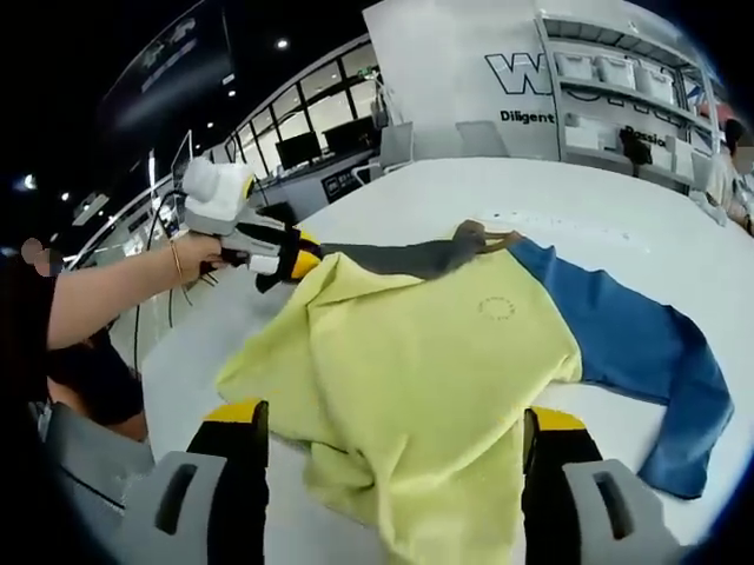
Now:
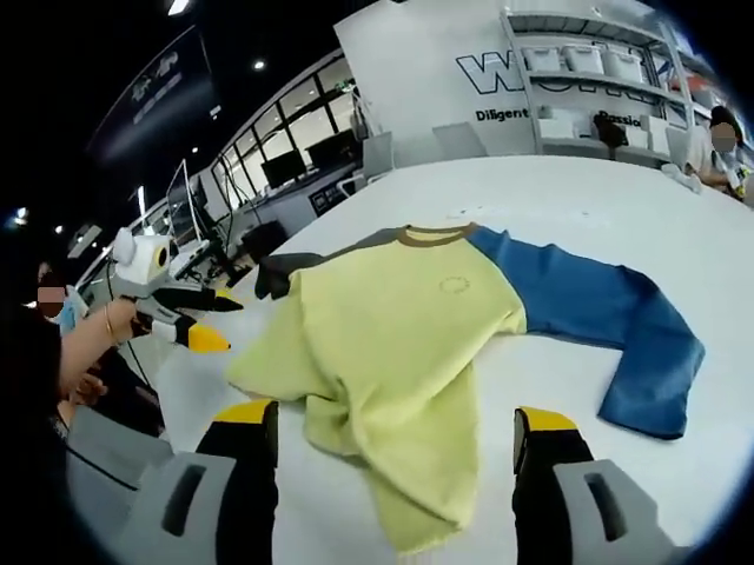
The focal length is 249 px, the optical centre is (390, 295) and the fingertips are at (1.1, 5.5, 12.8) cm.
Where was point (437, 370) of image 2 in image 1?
[481, 424]
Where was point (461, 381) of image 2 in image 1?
[507, 438]
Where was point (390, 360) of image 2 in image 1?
[420, 401]
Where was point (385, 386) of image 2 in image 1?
[417, 440]
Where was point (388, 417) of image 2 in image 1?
[418, 483]
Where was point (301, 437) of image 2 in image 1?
[302, 484]
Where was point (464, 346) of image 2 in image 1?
[515, 395]
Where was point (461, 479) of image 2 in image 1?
[494, 553]
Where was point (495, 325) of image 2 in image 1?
[551, 372]
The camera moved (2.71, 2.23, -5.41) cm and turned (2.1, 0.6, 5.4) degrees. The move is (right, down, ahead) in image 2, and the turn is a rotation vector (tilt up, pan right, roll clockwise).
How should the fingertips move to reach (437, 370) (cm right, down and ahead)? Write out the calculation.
In image 1: (481, 424)
Lens distortion: too large to triangulate
Depth ≈ 18.4 cm
Right of the camera ≈ 3.6 cm
Down from the camera ≈ 5.8 cm
Offset = (right, down, depth) − fingertips = (3.6, 5.8, 18.4) − (1.1, 5.5, 12.8) = (2.5, 0.3, 5.6) cm
Is that point where the fingertips would close? no
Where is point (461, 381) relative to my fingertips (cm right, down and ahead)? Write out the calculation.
In image 1: (507, 438)
Lens distortion: too large to triangulate
Depth ≈ 17.7 cm
Right of the camera ≈ 5.4 cm
Down from the camera ≈ 6.7 cm
Offset = (right, down, depth) − fingertips = (5.4, 6.7, 17.7) − (1.1, 5.5, 12.8) = (4.3, 1.2, 4.9) cm
Is that point where the fingertips would close? no
